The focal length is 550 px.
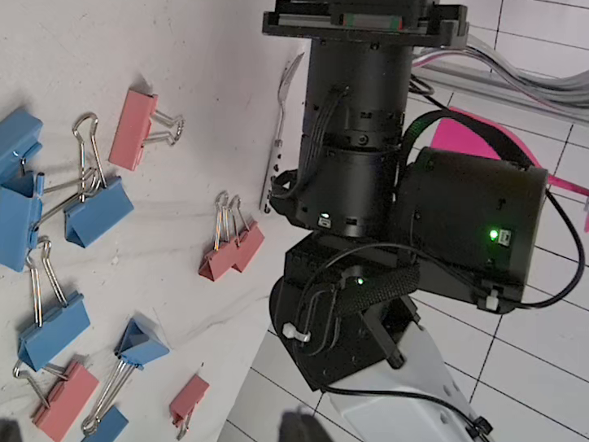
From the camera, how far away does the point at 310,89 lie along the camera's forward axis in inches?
11.53

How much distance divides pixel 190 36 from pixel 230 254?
24.9 centimetres

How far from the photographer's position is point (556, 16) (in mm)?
810

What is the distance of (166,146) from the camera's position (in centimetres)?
43.5

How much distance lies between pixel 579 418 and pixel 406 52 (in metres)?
0.697

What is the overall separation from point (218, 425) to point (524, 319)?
1.441 ft

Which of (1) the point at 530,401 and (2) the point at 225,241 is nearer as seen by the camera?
(2) the point at 225,241

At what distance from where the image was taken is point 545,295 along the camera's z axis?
89.9cm

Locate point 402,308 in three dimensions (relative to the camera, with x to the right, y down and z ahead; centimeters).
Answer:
(5.1, 4.0, 32.8)

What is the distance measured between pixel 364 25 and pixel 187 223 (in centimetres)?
29.7

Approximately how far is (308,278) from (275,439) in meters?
0.650

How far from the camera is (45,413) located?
0.397 meters

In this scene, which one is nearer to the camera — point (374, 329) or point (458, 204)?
point (458, 204)

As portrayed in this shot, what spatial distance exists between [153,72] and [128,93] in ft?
0.102

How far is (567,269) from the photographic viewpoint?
2.963 feet

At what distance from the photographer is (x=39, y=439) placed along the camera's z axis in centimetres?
42.1

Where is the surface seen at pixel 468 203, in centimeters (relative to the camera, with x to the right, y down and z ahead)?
(7.3, -1.0, 28.3)

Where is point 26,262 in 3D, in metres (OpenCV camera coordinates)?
(-0.170, 0.028, 0.330)

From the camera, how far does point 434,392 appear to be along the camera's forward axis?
0.348m

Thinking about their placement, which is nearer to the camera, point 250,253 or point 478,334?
point 250,253

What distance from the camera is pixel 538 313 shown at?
0.897 meters

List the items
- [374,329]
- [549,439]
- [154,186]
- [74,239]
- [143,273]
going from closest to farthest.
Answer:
1. [374,329]
2. [74,239]
3. [154,186]
4. [143,273]
5. [549,439]

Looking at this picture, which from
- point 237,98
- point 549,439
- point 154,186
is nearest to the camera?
point 154,186
